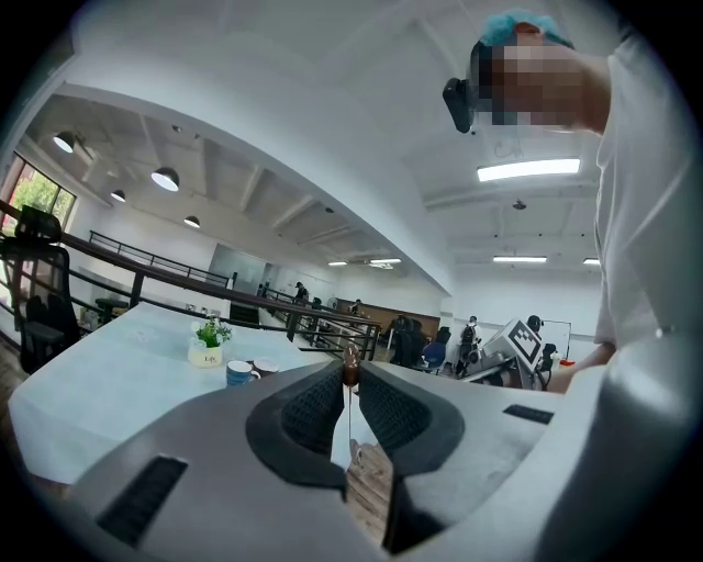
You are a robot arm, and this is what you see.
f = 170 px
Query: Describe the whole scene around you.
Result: You are in a large, white-walled indoor space with ceiling lights, dark railings and office chairs. A table with a pale cover holds a potted plant and a blue cup, while your gripper's dark jaws hold a small brown object. A person in a white top and a blue head covering is close by on the right, and other people are visible in the background.
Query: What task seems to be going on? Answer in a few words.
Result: Holding a small brown object in the gripper
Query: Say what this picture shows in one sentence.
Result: A wide fisheye view shows a gripper holding a small brown object near a covered table with a plant and a cup, with a person in white standing alongside in a big open room.
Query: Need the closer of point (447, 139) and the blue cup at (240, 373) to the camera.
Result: The blue cup at (240, 373).
